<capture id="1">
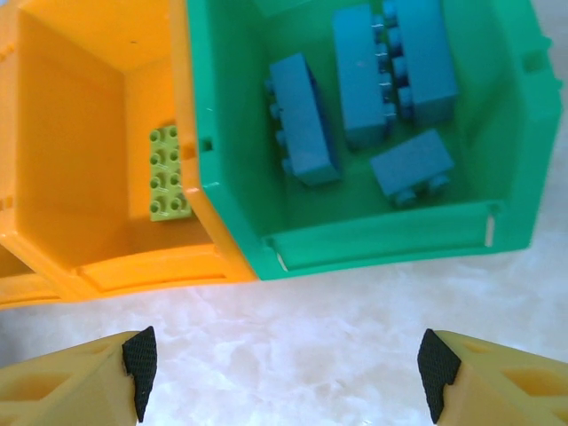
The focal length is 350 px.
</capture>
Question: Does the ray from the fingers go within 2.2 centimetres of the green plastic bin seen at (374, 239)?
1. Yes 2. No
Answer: 2.

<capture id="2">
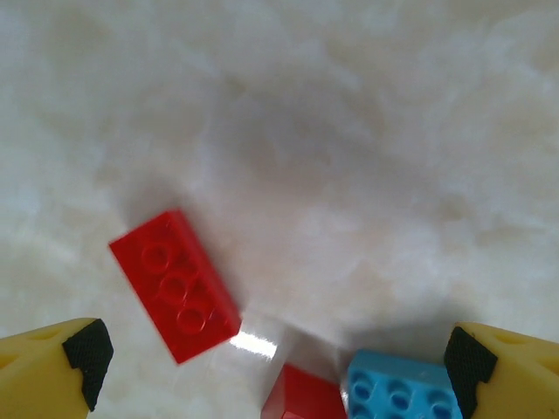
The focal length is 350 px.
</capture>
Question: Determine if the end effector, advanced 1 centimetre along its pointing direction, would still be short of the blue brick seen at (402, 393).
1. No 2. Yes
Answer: 2.

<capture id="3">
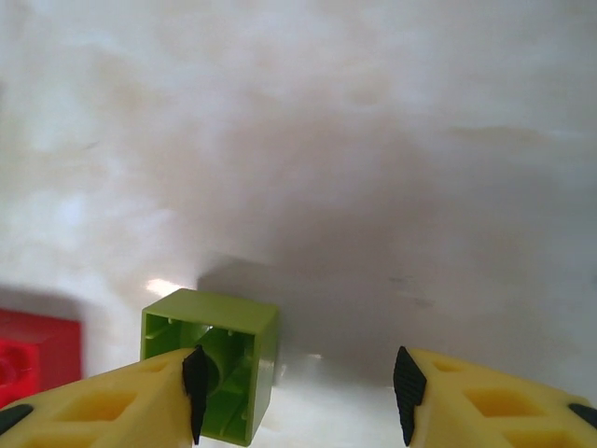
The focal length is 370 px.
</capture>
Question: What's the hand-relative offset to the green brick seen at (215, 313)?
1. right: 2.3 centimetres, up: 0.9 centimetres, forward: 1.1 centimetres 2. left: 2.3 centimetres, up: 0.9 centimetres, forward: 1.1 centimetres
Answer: 2.

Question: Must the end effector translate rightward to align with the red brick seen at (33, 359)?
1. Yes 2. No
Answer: 2.

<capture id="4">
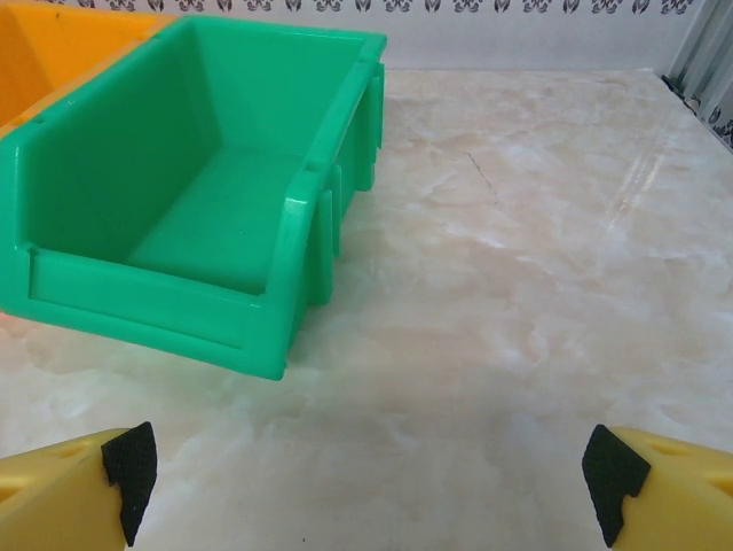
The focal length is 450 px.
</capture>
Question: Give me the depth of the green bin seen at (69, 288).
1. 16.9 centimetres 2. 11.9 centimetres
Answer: 1.

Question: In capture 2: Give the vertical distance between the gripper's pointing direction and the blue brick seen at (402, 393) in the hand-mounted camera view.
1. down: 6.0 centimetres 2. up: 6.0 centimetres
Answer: 1.

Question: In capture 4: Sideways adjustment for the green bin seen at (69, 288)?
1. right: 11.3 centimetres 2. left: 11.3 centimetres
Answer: 2.

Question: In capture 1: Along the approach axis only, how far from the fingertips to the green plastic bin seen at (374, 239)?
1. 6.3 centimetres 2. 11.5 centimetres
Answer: 1.

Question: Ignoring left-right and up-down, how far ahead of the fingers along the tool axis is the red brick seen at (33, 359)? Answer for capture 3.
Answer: 1.2 centimetres

